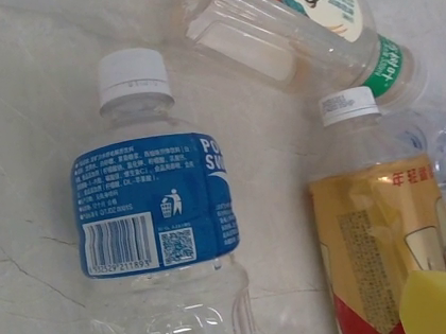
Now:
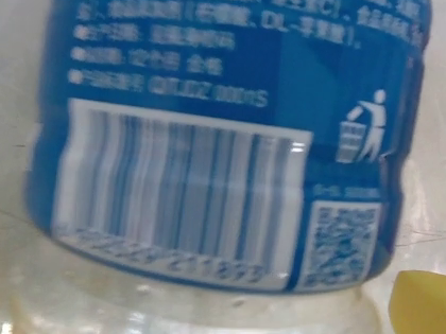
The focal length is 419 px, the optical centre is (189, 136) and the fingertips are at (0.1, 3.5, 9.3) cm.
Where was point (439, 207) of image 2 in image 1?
[276, 274]
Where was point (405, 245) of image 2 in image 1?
[259, 297]
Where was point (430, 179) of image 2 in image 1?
[268, 258]
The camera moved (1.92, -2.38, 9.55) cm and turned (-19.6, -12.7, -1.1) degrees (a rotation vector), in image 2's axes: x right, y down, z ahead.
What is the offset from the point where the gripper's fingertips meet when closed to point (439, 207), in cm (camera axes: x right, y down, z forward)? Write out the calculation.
Match in image 1: (276, 274)
Lens distortion: small
Corrected for the turn = (276, 274) rotated by (19.6, 12.7, 1.1) degrees = (371, 132)
Shift in y = 132 - 207 = -75 px
Pixels from centre = 132 - 136 = -4 px
Depth = (focal length * move down - pixels from centre * move ahead) / shift = (419 * (-2.38) - (-4) * 9.55) / (-75) = (-997.22 - (-38.2)) / (-75) = -959.02 / (-75) = 12.8 cm
Right of the camera = (x - centre x) * depth / focal length = (439 - 189) * 12.8 / 419 = 7.6 cm
Down from the camera = (y - centre y) * depth / focal length = (207 - 136) * 12.8 / 419 = 2.2 cm
Offset = (right, down, depth) - fingertips = (7.6, 2.2, 12.8) - (0.1, 3.5, 9.3) = (7.5, -1.3, 3.5) cm
If I closed now, would that point be between the fingertips? no
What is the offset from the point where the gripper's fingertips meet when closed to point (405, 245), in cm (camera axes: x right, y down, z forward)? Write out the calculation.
Match in image 1: (259, 297)
Lens distortion: small
Corrected for the turn = (259, 297) rotated by (19.6, 12.7, 1.1) degrees = (350, 153)
Shift in y = 153 - 245 = -92 px
Pixels from centre = 153 - 136 = 17 px
Depth = (focal length * move down - pixels from centre * move ahead) / shift = (419 * (-2.38) - 17 * 9.55) / (-92) = (-997.22 - 162.35) / (-92) = -1159.57 / (-92) = 12.6 cm
Right of the camera = (x - centre x) * depth / focal length = (405 - 189) * 12.6 / 419 = 6.5 cm
Down from the camera = (y - centre y) * depth / focal length = (245 - 136) * 12.6 / 419 = 3.3 cm
Offset = (right, down, depth) - fingertips = (6.5, 3.3, 12.6) - (0.1, 3.5, 9.3) = (6.4, -0.2, 3.3) cm
If I closed now, would that point be between the fingertips? no
